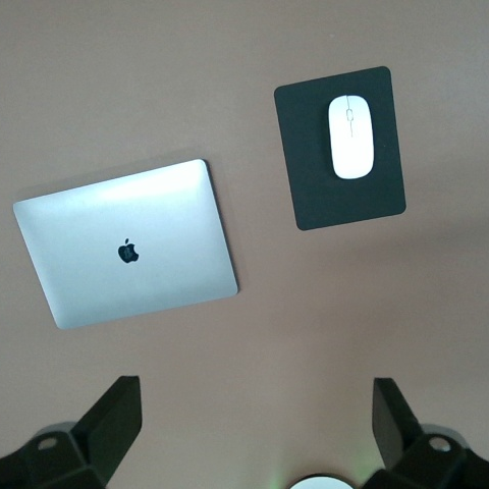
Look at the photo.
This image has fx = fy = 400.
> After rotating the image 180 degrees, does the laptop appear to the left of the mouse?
No
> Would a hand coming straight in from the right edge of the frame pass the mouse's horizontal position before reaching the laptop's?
Yes
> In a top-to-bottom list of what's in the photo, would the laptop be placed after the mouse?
Yes
